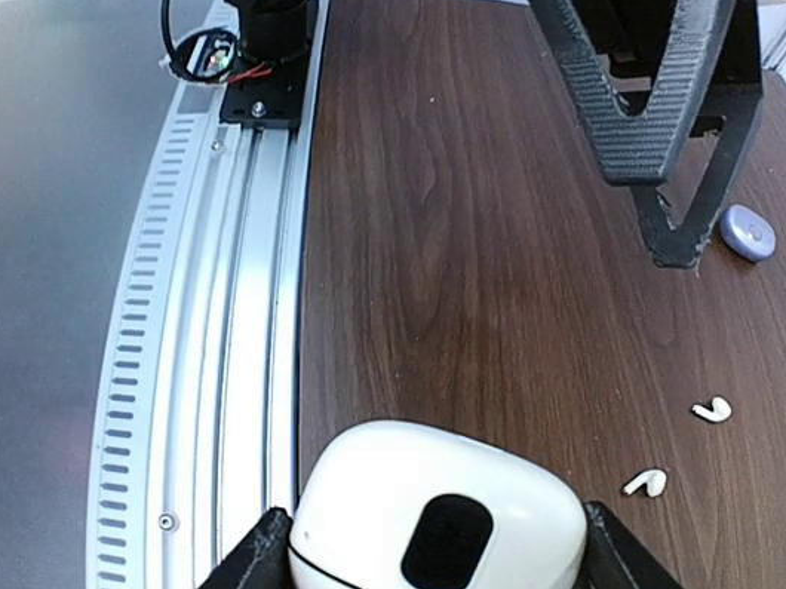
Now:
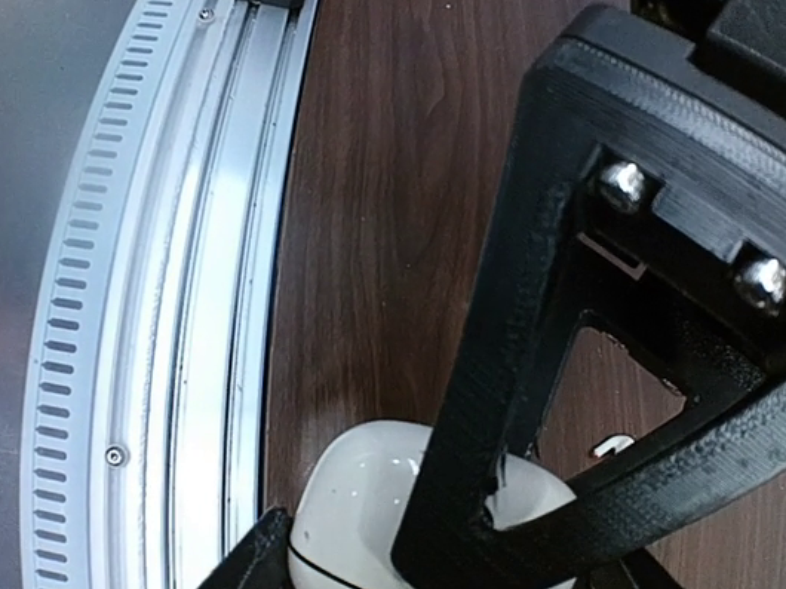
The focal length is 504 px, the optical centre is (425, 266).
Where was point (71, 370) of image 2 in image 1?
[128, 452]
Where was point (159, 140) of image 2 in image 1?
[189, 257]
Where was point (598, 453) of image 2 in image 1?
[629, 490]
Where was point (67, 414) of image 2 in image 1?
[126, 489]
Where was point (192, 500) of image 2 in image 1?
hidden
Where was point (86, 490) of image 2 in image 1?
[143, 551]
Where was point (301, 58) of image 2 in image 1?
[304, 170]
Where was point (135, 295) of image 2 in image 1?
[179, 387]
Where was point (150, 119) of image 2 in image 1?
[180, 240]
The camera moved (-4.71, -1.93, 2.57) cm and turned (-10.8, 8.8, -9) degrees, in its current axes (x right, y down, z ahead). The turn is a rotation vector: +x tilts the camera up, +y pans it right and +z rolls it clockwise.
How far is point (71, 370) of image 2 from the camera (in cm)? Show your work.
In image 1: (128, 452)
Lens distortion: too large to triangulate
Depth ≈ 20.8 cm
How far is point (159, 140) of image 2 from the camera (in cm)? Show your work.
In image 1: (189, 257)
Lens distortion: too large to triangulate
Depth ≈ 25.7 cm
